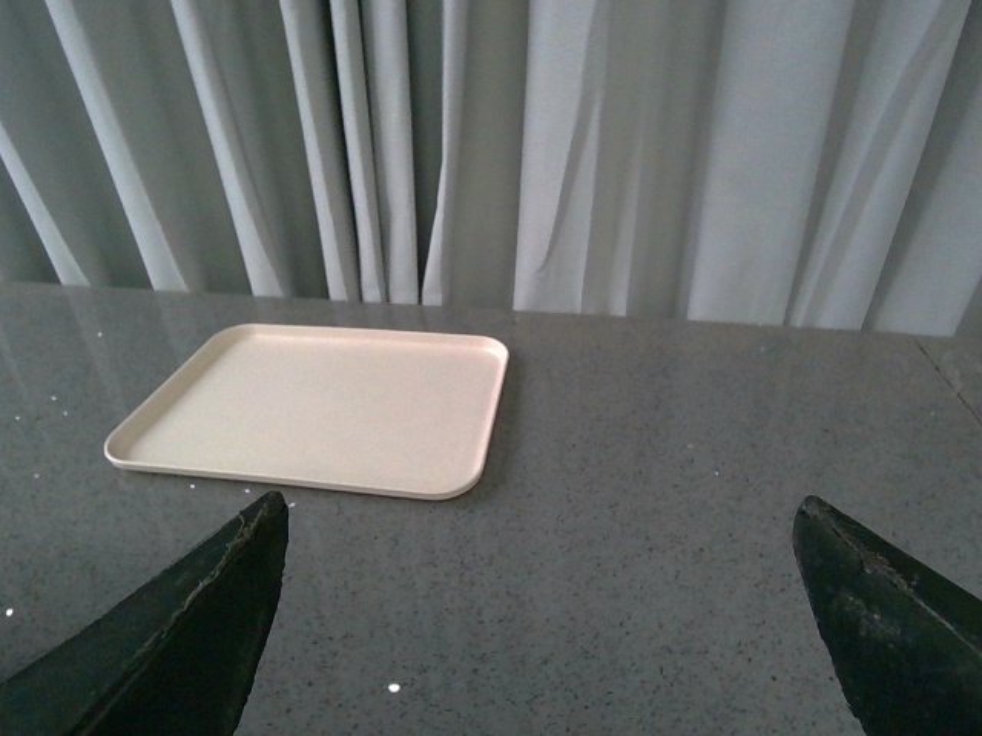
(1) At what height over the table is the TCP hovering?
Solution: 23.9 cm
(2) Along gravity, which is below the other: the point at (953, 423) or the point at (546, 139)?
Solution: the point at (953, 423)
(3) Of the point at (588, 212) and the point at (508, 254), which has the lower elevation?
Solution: the point at (508, 254)
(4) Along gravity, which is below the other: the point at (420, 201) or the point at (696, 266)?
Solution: the point at (696, 266)
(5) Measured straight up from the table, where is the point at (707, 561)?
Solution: 0.0 cm
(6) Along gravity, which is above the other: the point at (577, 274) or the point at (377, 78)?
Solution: the point at (377, 78)
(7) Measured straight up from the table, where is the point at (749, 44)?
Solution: 26.9 cm
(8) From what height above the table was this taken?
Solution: 31.3 cm
